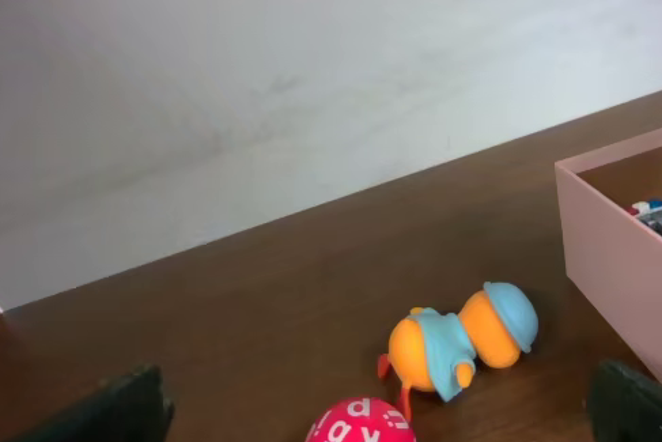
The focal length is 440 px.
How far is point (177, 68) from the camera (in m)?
0.534
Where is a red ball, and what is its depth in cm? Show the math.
Location: (360, 441)
Opposite edges: (307, 435), (413, 435)
Size in pixels = 413 - 307 = 106 px
Physical size ≈ 5.5 cm
Distance = focal length * physical size / size in pixels = 440 * 5.5 / 106 = 22.8 cm
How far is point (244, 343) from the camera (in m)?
0.407
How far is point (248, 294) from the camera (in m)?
0.478
